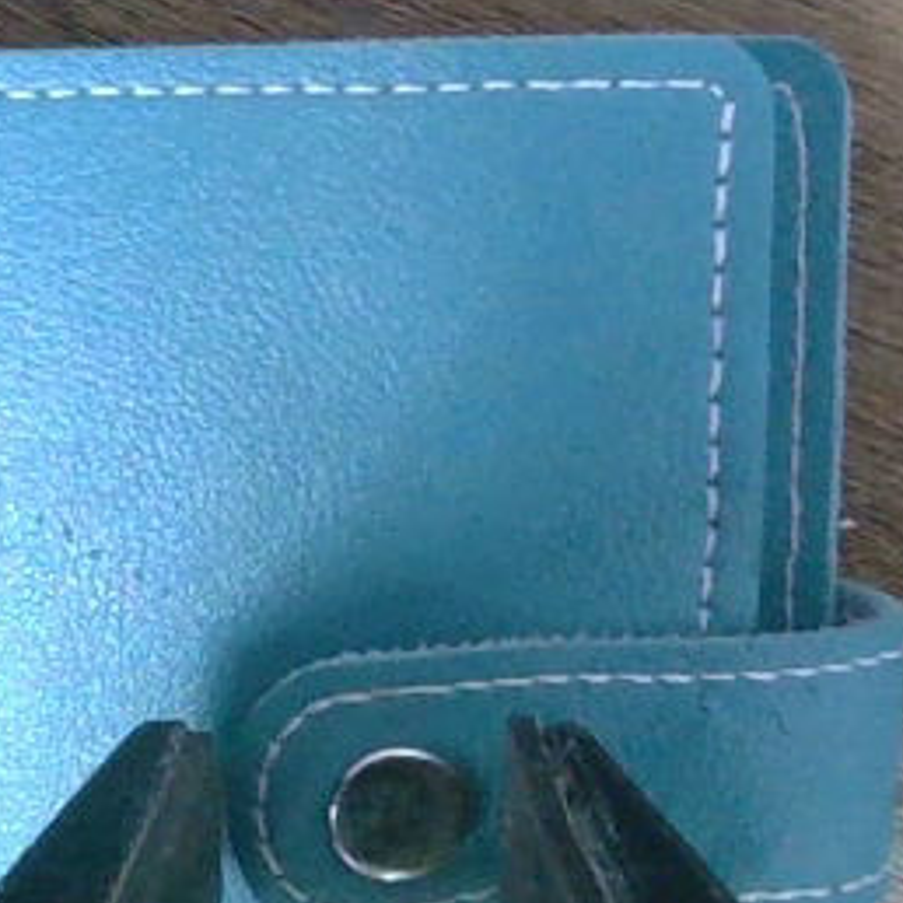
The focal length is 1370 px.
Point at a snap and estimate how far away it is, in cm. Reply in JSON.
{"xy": [400, 813], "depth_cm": 9.4}
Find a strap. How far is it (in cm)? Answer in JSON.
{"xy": [782, 719], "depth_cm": 9.3}
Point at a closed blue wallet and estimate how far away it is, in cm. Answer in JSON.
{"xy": [274, 351], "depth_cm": 9.5}
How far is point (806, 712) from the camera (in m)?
0.09
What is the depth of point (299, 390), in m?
0.10
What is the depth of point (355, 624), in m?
0.10
